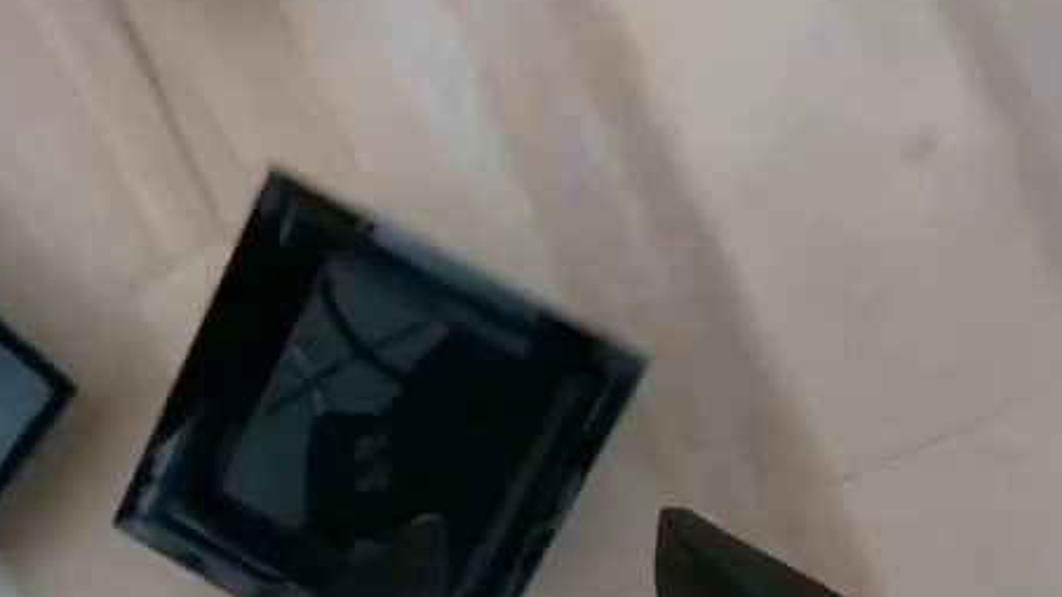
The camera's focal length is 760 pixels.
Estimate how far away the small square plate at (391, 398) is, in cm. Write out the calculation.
Actual span: about 6.3 cm
Opposite edges: (194, 348), (551, 536)
Apparent span = sqrt((551 - 194)^2 + (536 - 348)^2) = 403 px
Distance = focal length * actual span / apparent span = 760 * 6.3 / 403 = 11.9 cm
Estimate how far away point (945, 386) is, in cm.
11.6
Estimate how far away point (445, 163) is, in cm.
12.4
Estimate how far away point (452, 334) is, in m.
0.115
